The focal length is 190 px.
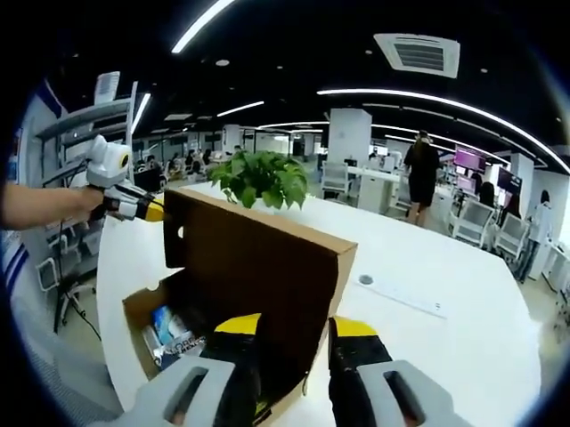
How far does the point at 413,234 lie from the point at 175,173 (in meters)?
5.94

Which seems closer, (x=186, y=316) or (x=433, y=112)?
(x=186, y=316)

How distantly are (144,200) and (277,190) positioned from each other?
444mm

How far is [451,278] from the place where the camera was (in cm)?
42.6

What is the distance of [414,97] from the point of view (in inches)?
118.43

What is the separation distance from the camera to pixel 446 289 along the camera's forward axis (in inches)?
15.25

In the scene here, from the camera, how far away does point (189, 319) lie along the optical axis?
269 mm

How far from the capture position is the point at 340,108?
4.80 metres

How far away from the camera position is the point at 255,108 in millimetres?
5033

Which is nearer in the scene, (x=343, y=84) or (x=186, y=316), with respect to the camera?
(x=186, y=316)

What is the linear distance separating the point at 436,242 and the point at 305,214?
0.64m

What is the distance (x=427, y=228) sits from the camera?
238.1 cm

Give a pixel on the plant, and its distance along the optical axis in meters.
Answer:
[263, 178], 0.603 meters

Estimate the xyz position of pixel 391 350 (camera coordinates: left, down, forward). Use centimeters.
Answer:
(-18.1, 22.4, 25.7)

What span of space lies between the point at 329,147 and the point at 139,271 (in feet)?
18.86

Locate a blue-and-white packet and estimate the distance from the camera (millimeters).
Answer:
[169,325], 250 millimeters

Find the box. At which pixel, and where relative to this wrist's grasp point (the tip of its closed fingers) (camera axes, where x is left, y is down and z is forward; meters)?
(147, 311), offset (0.291, 0.106, 0.128)

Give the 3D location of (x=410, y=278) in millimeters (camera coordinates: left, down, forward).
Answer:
(-334, 145, 448)

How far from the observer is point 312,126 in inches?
204.55

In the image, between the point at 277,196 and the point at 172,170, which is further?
the point at 172,170
